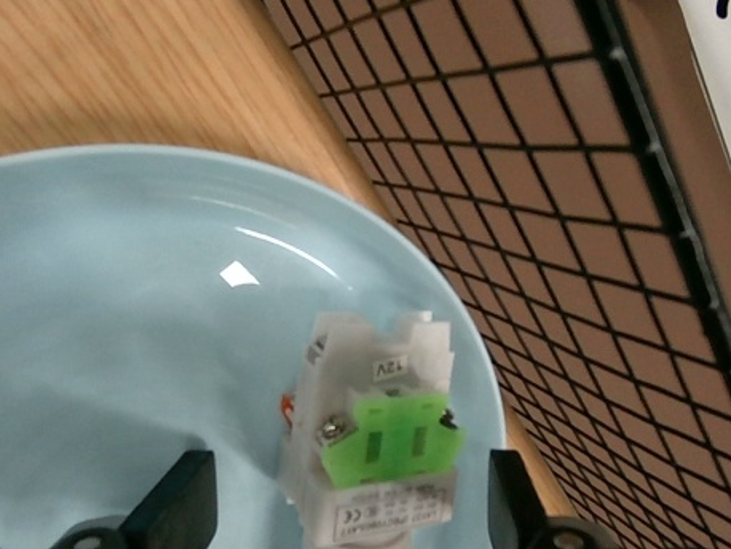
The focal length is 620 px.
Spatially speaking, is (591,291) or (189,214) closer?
(591,291)

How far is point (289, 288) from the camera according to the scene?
0.154 metres

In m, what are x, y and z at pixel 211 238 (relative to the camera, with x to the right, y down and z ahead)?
(-0.035, -0.008, 0.142)

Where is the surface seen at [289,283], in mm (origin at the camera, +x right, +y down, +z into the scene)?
(-19, 2, 154)

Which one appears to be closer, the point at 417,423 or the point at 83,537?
the point at 83,537

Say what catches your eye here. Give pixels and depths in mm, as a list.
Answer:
- red button (375, 460): 140 mm

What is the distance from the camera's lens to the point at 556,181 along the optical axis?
3.73 inches

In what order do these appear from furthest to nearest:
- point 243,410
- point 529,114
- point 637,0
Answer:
point 637,0, point 243,410, point 529,114

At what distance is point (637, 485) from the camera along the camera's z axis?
15.7 cm

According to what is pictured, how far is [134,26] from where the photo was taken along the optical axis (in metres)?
0.132

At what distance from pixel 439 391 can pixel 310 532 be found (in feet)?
0.143

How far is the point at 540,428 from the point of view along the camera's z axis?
0.630 feet

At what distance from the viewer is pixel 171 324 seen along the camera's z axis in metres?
0.147

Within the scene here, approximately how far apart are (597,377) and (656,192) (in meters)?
0.063

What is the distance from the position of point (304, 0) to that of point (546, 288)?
7.6 centimetres

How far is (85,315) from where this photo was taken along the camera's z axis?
0.453 feet

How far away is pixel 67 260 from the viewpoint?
0.132 metres

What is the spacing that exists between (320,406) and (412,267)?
0.039 meters
